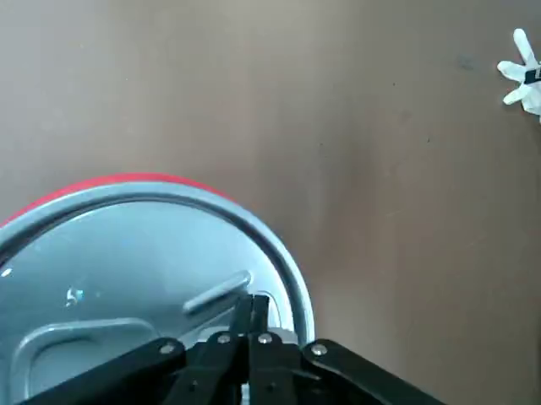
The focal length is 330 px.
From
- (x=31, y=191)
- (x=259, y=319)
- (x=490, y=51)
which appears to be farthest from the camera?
(x=490, y=51)

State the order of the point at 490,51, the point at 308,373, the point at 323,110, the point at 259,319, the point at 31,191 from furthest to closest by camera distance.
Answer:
the point at 490,51 → the point at 323,110 → the point at 31,191 → the point at 259,319 → the point at 308,373

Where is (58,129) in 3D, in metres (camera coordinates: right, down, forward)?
(-0.201, -0.074, 0.307)

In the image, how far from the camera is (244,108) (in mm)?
378

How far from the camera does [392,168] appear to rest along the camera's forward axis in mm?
460

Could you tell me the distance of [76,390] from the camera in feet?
0.275

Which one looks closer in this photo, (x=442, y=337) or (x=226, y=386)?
(x=226, y=386)

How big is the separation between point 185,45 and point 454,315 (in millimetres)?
531

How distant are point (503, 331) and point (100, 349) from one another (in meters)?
0.638

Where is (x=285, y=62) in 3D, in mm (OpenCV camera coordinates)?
(16, -176, 397)

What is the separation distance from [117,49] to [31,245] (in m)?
0.273

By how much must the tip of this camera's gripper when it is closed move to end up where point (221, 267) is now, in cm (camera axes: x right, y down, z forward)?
(-1.5, -2.2, -0.3)

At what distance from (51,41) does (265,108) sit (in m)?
0.220

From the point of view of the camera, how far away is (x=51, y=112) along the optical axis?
0.304m

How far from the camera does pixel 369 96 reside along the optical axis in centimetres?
44.6

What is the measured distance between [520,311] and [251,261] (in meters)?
0.622

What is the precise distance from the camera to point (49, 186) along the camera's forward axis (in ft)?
0.995

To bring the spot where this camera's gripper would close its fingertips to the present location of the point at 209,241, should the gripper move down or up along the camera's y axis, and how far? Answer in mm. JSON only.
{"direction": "up", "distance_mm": 35}

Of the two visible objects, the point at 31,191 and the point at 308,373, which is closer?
the point at 308,373

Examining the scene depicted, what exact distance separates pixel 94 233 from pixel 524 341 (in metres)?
0.712

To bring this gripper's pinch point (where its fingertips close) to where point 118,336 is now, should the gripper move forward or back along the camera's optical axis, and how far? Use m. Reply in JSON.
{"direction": "back", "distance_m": 0.020}

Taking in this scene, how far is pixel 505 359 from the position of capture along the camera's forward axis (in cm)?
55.0

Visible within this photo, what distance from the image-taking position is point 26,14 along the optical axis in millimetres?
298

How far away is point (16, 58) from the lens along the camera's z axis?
295mm

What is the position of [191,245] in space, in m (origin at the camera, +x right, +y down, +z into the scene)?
(-0.036, 0.017, 0.147)

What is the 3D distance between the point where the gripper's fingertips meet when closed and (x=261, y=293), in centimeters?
1.0

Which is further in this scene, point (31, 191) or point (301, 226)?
point (301, 226)
